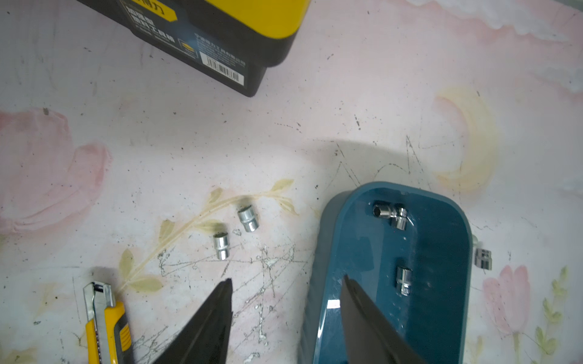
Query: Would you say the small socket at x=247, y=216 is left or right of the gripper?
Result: left
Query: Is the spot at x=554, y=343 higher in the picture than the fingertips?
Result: no
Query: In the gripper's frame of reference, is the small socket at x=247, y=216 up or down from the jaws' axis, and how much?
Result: 4.3 cm down
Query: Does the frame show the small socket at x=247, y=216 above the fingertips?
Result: yes
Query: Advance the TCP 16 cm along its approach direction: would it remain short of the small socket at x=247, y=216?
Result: no
